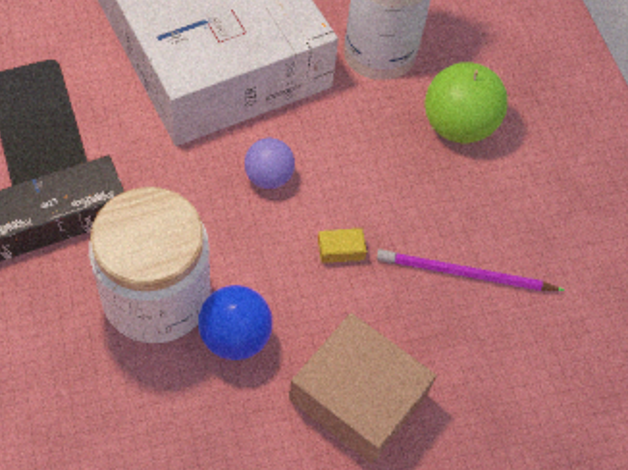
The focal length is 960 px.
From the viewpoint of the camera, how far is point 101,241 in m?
0.669

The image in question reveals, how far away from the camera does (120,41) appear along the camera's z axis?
88.6 cm

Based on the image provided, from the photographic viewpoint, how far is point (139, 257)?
0.665 meters

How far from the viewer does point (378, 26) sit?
82.9cm

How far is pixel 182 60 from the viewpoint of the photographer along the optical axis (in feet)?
2.623

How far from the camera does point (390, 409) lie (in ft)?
2.258

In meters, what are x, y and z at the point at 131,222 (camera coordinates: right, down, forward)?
(-0.130, -0.009, 0.678)

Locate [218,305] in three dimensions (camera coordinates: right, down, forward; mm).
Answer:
(-70, 52, 703)

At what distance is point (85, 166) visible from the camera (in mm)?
778

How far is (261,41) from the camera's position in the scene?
81.6 cm

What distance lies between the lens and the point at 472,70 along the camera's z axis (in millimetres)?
820
